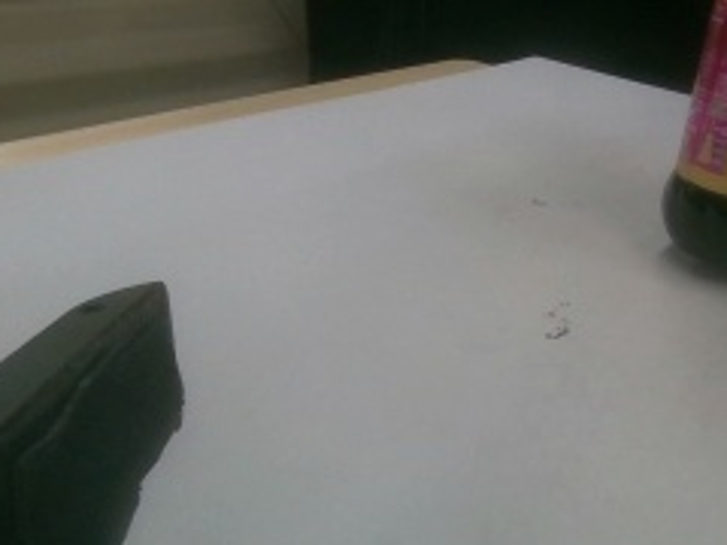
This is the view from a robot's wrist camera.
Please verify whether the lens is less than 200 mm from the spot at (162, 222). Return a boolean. False
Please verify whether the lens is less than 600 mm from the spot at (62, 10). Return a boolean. False
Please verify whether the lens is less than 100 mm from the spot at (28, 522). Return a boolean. True
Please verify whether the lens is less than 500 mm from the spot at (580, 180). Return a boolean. True
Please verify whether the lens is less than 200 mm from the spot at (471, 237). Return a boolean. False
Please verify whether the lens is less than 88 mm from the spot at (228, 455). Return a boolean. False
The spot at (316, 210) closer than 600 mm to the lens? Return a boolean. True
